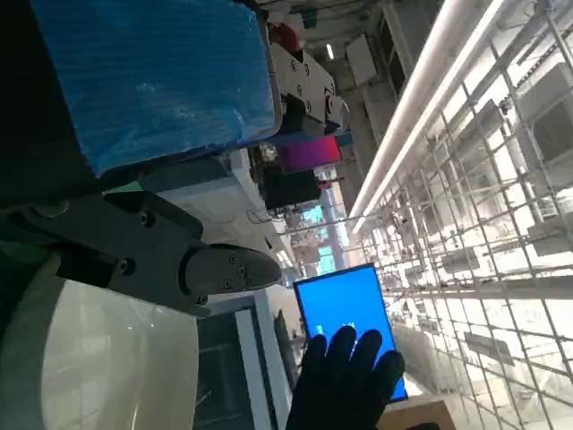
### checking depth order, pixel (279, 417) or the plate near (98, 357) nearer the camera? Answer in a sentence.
Of pixel (279, 417) and the plate near (98, 357), the lower depth value goes to the plate near (98, 357).

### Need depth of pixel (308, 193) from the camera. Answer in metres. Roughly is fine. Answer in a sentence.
The camera is separated from pixel (308, 193) by 2.1 m.

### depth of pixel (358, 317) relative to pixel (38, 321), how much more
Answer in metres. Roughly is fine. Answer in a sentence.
The additional distance from the camera to pixel (358, 317), beyond pixel (38, 321), is 1.2 m.

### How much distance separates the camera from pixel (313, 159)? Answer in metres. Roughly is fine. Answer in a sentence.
Looking through the camera, pixel (313, 159) is about 2.0 m away.

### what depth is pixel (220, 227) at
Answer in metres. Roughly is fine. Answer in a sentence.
Relative to the camera, pixel (220, 227) sits at a depth of 2.6 m.

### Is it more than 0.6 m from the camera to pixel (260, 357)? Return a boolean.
True

